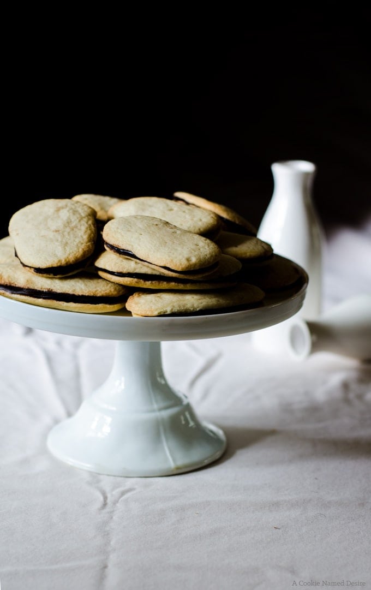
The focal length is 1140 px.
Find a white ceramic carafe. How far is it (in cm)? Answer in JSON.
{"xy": [296, 226], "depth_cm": 94.9}
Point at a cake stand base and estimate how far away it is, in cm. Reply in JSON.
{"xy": [136, 423], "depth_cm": 73.8}
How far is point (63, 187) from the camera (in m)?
1.29
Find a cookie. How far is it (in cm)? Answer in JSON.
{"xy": [158, 277], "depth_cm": 64.3}
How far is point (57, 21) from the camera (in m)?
1.21
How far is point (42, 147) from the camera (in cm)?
126.0
